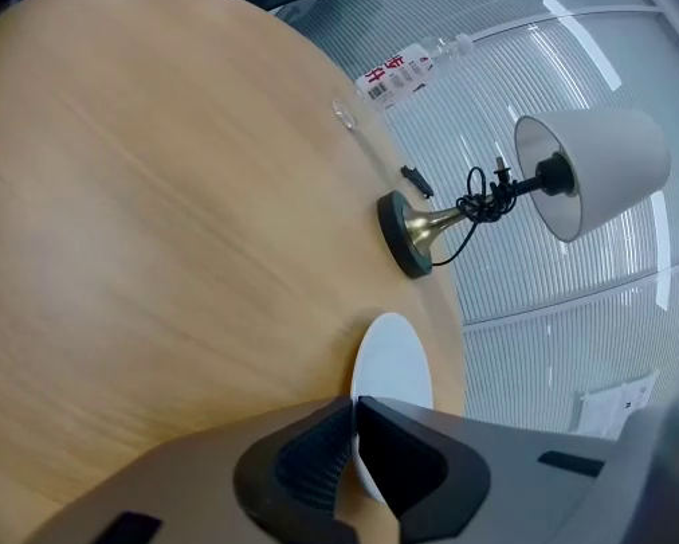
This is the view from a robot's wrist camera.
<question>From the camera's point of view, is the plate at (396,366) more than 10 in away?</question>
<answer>nope</answer>
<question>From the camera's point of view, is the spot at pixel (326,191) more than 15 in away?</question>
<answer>nope</answer>
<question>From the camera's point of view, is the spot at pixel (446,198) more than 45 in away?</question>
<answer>nope</answer>
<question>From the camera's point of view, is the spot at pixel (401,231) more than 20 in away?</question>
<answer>nope</answer>
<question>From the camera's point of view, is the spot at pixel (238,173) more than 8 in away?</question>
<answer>nope</answer>
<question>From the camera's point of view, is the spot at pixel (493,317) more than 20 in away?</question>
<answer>yep</answer>
